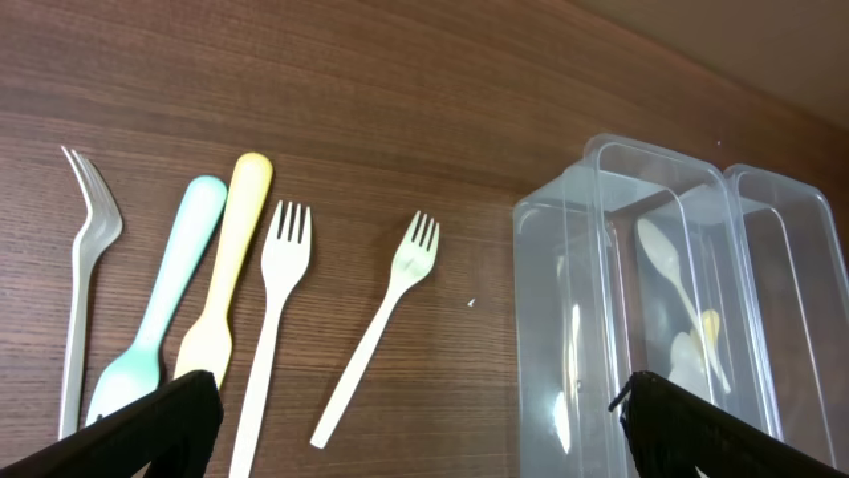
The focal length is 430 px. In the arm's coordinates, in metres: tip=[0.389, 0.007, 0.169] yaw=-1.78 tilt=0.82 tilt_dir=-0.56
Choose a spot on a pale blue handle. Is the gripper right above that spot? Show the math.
Pale blue handle: at (204, 198)
Where the gripper would land: (318, 379)
Offset right in the image ~ -0.075 m
Offset up in the image ~ 0.101 m
Image right, in the arm's axes = (cos(yaw), sin(yaw)) = (cos(-1.78), sin(-1.78)) = (-0.208, -0.978)
Image up, in the arm's axes = (-sin(yaw), cos(yaw)) = (0.978, -0.208)
Move = offset right * image right + offset up * image up = -0.075 * (-0.208, -0.978) + 0.101 * (0.978, -0.208) = (0.114, 0.052) m
New position = tip + move = (0.389, 0.007) + (0.114, 0.052) = (0.503, 0.059) m
Distance to move = sqrt(0.114**2 + 0.052**2) = 0.125 m
Lined up (within 0.02 m)? 0.125 >= 0.02, so no
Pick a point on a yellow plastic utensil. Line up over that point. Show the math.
Yellow plastic utensil: at (207, 343)
Where the gripper would land: (318, 379)
Offset right in the image ~ -0.062 m
Offset up in the image ~ 0.018 m
Image right, in the arm's axes = (cos(yaw), sin(yaw)) = (cos(-1.78), sin(-1.78)) = (-0.208, -0.978)
Image up, in the arm's axes = (-sin(yaw), cos(yaw)) = (0.978, -0.208)
Move = offset right * image right + offset up * image up = -0.062 * (-0.208, -0.978) + 0.018 * (0.978, -0.208) = (0.030, 0.057) m
New position = tip + move = (0.389, 0.007) + (0.030, 0.057) = (0.419, 0.064) m
Distance to move = sqrt(0.030**2 + 0.057**2) = 0.064 m
Lined up before moving (within 0.02 m)? 0.064 >= 0.02, so no
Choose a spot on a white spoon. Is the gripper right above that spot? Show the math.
White spoon: at (661, 252)
Where the gripper would land: (318, 379)
Offset right in the image ~ 0.282 m
Offset up in the image ~ 0.105 m
Image right, in the arm's axes = (cos(yaw), sin(yaw)) = (cos(-1.78), sin(-1.78)) = (-0.208, -0.978)
Image up, in the arm's axes = (-sin(yaw), cos(yaw)) = (0.978, -0.208)
Move = offset right * image right + offset up * image up = 0.282 * (-0.208, -0.978) + 0.105 * (0.978, -0.208) = (0.044, -0.298) m
New position = tip + move = (0.389, 0.007) + (0.044, -0.298) = (0.433, -0.291) m
Distance to move = sqrt(0.044**2 + (-0.298)**2) = 0.301 m
Lined up (within 0.02 m)? 0.301 >= 0.02, so no
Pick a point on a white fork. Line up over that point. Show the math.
White fork: at (414, 259)
Where the gripper would land: (318, 379)
Offset right in the image ~ 0.056 m
Offset up in the image ~ 0.077 m
Image right, in the arm's axes = (cos(yaw), sin(yaw)) = (cos(-1.78), sin(-1.78)) = (-0.208, -0.978)
Image up, in the arm's axes = (-sin(yaw), cos(yaw)) = (0.978, -0.208)
Move = offset right * image right + offset up * image up = 0.056 * (-0.208, -0.978) + 0.077 * (0.978, -0.208) = (0.064, -0.071) m
New position = tip + move = (0.389, 0.007) + (0.064, -0.071) = (0.453, -0.064) m
Distance to move = sqrt(0.064**2 + (-0.071)**2) = 0.096 m
Lined up before moving (within 0.02 m)? 0.096 >= 0.02, so no
